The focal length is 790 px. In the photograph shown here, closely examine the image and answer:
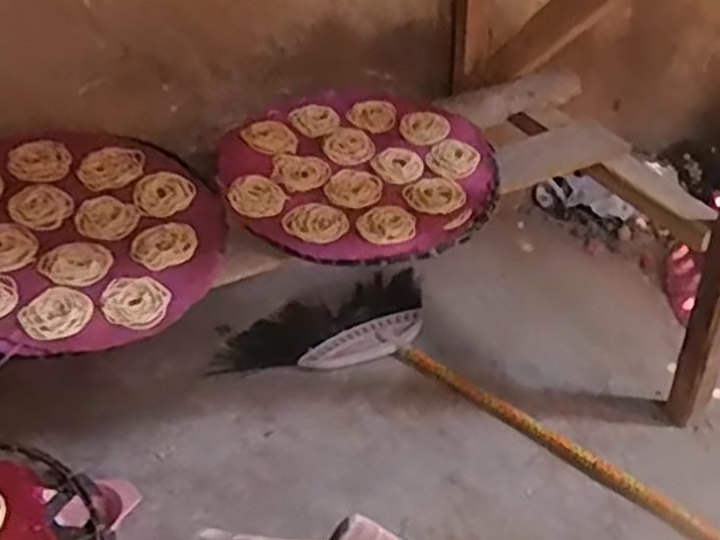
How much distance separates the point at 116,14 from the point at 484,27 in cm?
60.5

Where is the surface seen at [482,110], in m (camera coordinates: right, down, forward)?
(0.197, -0.254, 1.260)

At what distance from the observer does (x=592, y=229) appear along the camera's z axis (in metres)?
1.599

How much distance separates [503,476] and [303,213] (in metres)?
0.463

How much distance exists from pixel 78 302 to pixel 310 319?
23.13 inches

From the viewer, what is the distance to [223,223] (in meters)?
0.987

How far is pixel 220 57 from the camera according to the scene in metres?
1.295

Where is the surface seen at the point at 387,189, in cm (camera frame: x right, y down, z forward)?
(3.9, -10.6, 105.1)

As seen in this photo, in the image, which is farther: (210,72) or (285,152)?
(210,72)

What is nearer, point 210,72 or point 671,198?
point 671,198

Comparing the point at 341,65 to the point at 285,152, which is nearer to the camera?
the point at 285,152

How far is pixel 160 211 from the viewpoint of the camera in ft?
3.277

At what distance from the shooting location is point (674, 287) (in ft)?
4.649

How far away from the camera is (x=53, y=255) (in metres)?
0.921

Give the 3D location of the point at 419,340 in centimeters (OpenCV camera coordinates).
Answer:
(10.3, 12.0, 133.2)

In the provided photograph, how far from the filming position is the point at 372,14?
4.526ft

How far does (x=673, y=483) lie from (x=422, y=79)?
84.1 cm

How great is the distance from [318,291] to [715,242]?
73.9 centimetres

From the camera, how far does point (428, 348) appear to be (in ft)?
4.309

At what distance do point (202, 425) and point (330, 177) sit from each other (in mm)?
437

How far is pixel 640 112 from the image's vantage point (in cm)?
174.2
